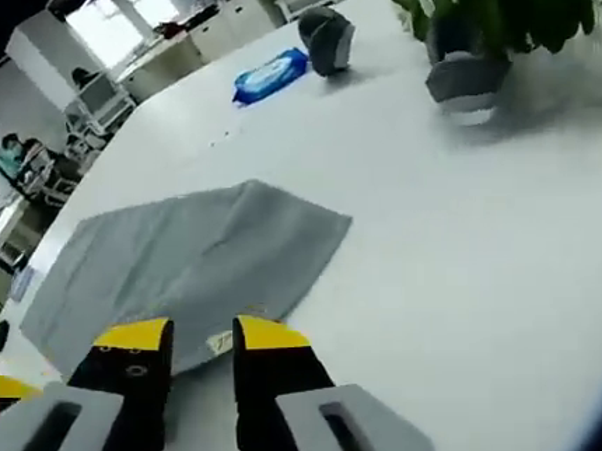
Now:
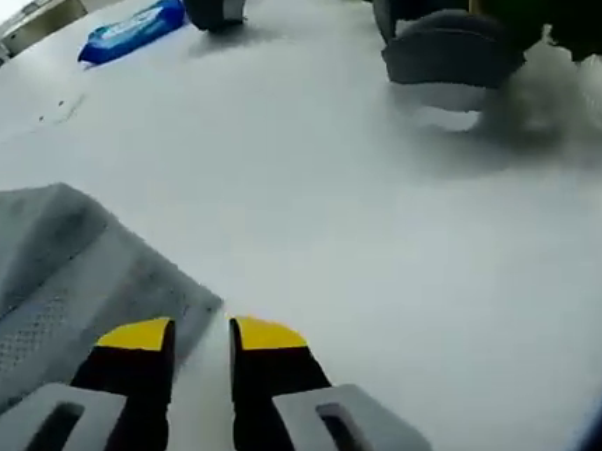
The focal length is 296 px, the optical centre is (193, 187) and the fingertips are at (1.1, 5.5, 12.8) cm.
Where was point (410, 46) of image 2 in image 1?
[440, 76]
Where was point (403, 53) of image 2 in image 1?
[437, 81]
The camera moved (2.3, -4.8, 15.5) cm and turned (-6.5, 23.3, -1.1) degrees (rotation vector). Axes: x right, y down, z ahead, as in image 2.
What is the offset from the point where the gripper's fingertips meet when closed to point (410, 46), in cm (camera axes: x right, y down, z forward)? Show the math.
Match in image 1: (440, 76)
Lens distortion: too large to triangulate
Depth by eye ≈ 13.7 cm
Right of the camera ≈ 14.1 cm
Down from the camera ≈ -9.1 cm
From the fingertips = (right, down, depth) - fingertips = (14.1, -9.1, 13.7) - (1.1, 5.5, 12.8) = (13.0, -14.6, 0.9) cm
Between the fingers? no
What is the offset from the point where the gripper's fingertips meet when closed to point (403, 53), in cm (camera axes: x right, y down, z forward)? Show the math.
Match in image 1: (437, 81)
Lens distortion: too large to triangulate
Depth by eye ≈ 14.8 cm
Right of the camera ≈ 14.3 cm
Down from the camera ≈ -9.1 cm
From the fingertips = (right, down, depth) - fingertips = (14.3, -9.1, 14.8) - (1.1, 5.5, 12.8) = (13.2, -14.6, 2.0) cm
Between the fingers? no
